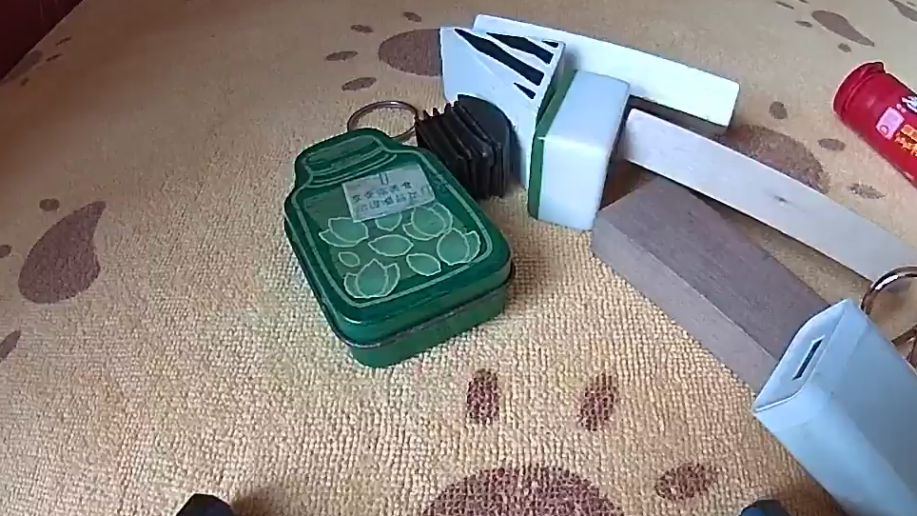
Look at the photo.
Query: Suppose a tracker confused the two and placed the black ribbed cap at (469, 143) at the pale wooden bar's location. In the image, is its error toward the right or left?
Result: right
Query: Suppose something hits the pale wooden bar on the side next to the green-and-white tile at (574, 148). Does the pale wooden bar move right or left in the image?
Result: right
Query: Which is horizontally closer to the left edge of the image, the white charger or the striped white block at (497, 62)?
Result: the striped white block
Query: Drawing a vertical line through the long white block at (659, 76), how many of the white charger and the long white block at (659, 76) lie strictly to its right in the picture: one or none?
Result: one
Query: Is the darker wooden block at (712, 271) neither right of the centre nor in the exact middle of the photo?
Result: no
Query: Is the darker wooden block at (712, 271) the wrong answer to 'which is more to the right in this image, the darker wooden block at (712, 271) or the green-and-white tile at (574, 148)?'
Result: no
